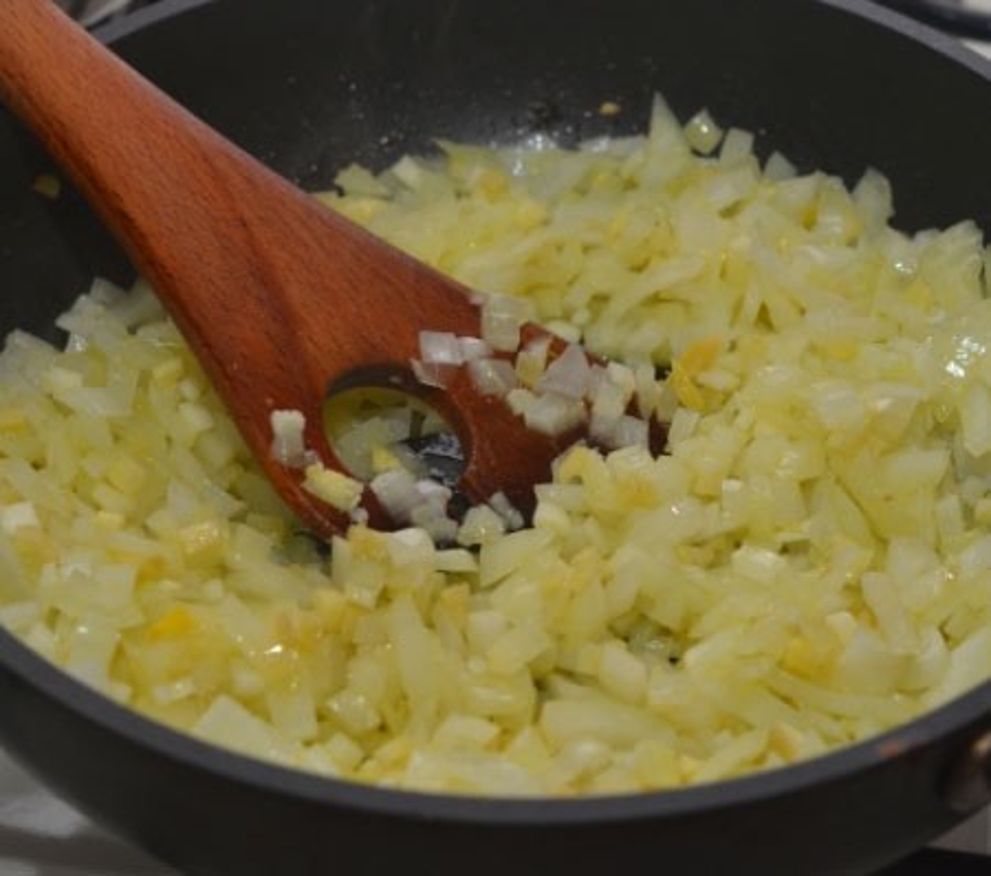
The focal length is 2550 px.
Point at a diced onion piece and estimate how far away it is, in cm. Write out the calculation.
Location: (333, 487)
Opposite edges: (307, 472), (360, 500)
Span in pixels = sqrt((360 - 307)**2 + (500 - 472)**2) = 60 px
Physical span ~ 1.2 cm
Distance = focal length * physical span / span in pixels = 2550 * 1.2 / 60 = 51.0 cm
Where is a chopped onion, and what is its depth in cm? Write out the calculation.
Location: (553, 414)
Opposite edges: (525, 417), (584, 412)
Span in pixels = sqrt((584 - 525)**2 + (417 - 412)**2) = 59 px
Physical span ~ 1.2 cm
Distance = focal length * physical span / span in pixels = 2550 * 1.2 / 59 = 51.9 cm
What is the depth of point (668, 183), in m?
0.577
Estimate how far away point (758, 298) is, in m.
0.545
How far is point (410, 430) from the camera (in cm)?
53.5
